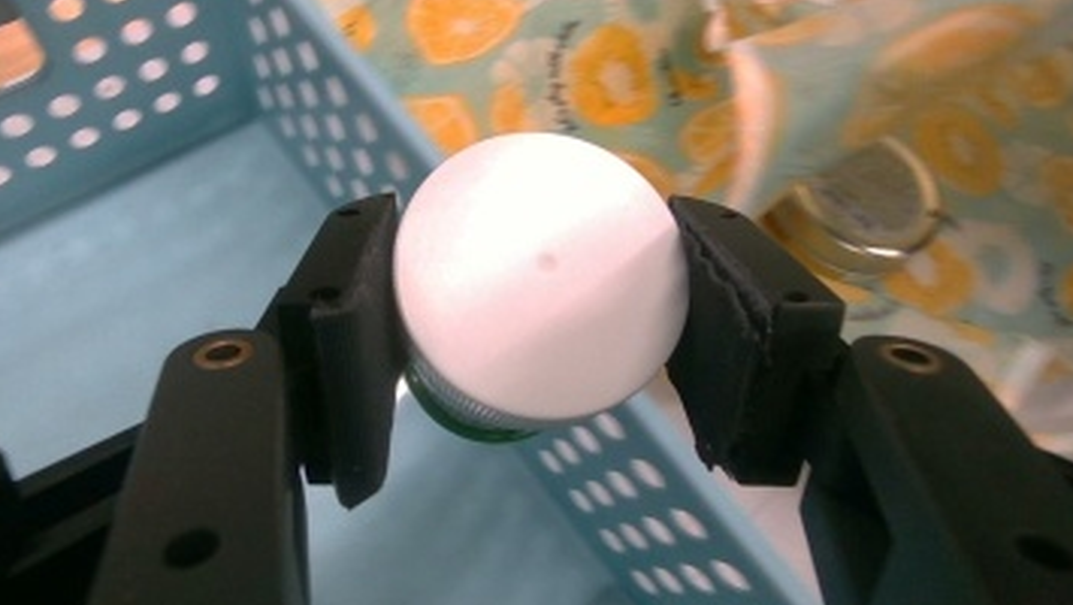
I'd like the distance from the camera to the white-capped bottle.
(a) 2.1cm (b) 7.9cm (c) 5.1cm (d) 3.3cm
(b) 7.9cm
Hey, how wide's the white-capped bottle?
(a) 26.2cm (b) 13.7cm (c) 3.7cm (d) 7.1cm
(c) 3.7cm
